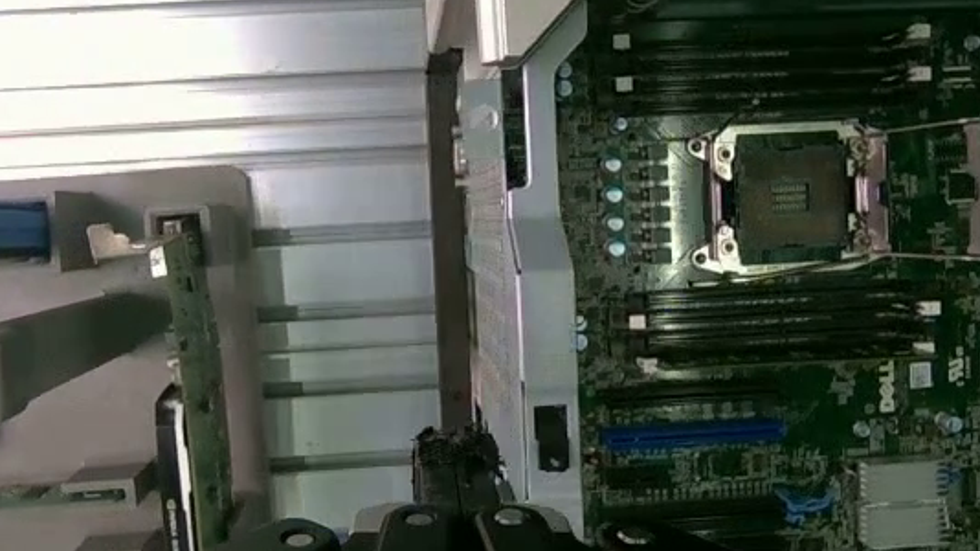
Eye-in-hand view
Looking at the picture, what's the actual width of the processor chip seen at (791,199)?
about 6.0cm
Need depth of the processor chip seen at (791,199) from the camera.
about 36.2cm
